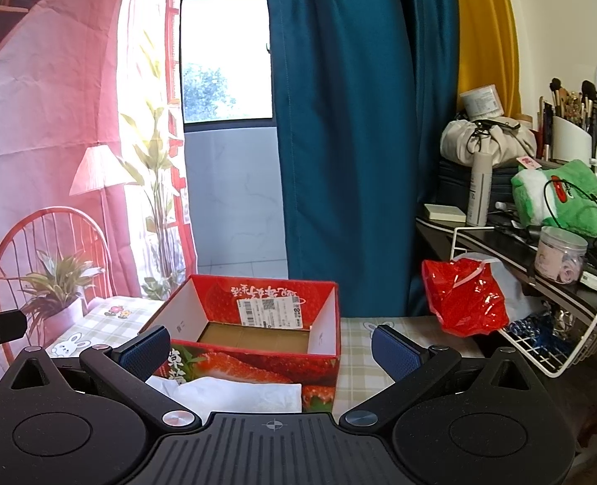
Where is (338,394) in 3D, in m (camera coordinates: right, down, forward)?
(0.071, 0.254, 0.478)

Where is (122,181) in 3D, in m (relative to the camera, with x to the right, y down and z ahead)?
(-0.517, -0.188, 0.808)

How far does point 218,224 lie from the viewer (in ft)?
7.28

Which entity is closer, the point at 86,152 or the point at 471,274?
the point at 471,274

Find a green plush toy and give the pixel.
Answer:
(555,196)

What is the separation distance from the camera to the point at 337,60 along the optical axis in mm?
526

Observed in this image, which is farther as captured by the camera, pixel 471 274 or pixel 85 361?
pixel 471 274

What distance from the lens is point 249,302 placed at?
62.4cm

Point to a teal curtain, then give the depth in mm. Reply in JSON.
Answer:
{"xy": [348, 130], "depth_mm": 571}

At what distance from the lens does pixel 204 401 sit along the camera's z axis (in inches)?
11.65

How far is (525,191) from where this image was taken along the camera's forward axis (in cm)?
47.5

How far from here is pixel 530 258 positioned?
0.42 metres

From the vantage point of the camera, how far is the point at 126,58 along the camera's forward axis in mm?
728

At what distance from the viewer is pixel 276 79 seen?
0.58 m

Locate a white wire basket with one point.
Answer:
(552, 350)

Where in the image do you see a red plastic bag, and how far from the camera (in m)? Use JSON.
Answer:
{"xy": [464, 301], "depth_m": 0.458}

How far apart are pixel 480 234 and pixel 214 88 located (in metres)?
2.08

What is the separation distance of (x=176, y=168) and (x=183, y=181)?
7.1 centimetres

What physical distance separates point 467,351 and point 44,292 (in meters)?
0.94

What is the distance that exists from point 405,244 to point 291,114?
357 millimetres

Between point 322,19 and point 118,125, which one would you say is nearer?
point 322,19
